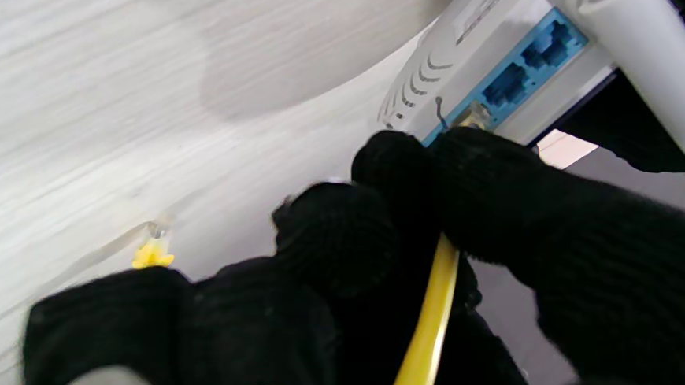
farther from camera (the surface at (121,338) vs the surface at (564,146))	The surface at (564,146).
the surface at (564,146) to the surface at (303,92) dist	18.1 inches.
the surface at (193,98) camera depth	6.7 inches.
point-to-point distance the surface at (12,213)–the surface at (193,98)	3.0 inches.
est. distance the surface at (121,338) to the surface at (129,235)	7.3 inches.
front-most of the surface at (12,213), the surface at (303,92)	The surface at (12,213).
deeper object, the surface at (129,235) vs the surface at (76,73)	The surface at (129,235).
